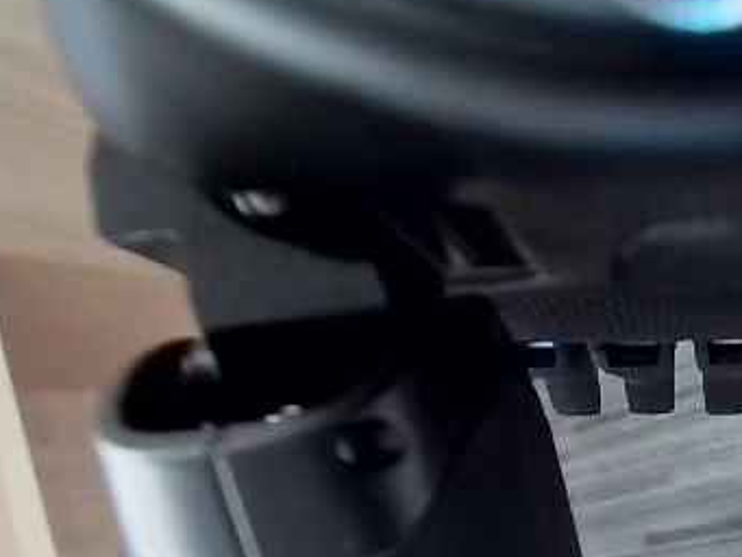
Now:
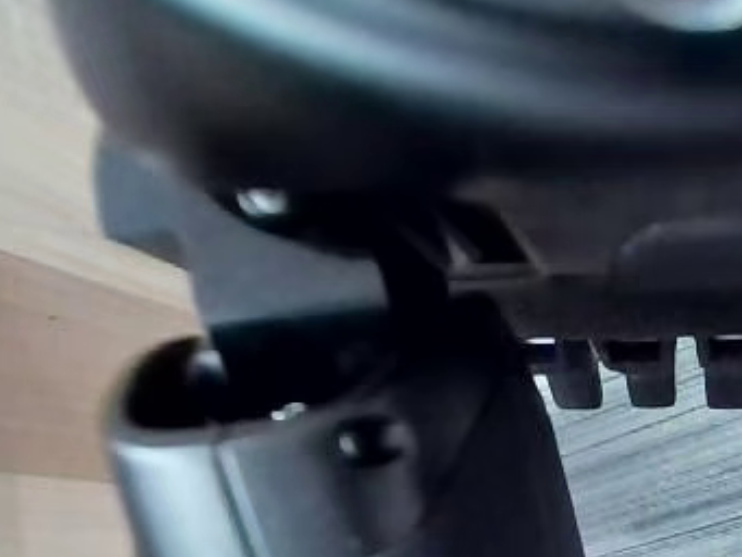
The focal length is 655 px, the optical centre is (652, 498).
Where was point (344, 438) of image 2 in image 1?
on the gripper
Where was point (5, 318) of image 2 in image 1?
[22, 303]
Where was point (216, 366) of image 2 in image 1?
on the gripper
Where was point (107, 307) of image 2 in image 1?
[93, 287]
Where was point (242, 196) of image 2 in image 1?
on the gripper
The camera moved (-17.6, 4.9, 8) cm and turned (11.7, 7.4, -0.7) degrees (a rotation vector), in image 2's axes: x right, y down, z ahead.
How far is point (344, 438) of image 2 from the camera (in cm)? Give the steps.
Match in image 1: it moves with the camera, so can't triangulate
Depth by eye ~ 5.1 cm
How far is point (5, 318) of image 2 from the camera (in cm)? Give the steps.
Match in image 1: (22, 303)
Lens distortion: too large to triangulate
Depth by eye ~ 39.5 cm
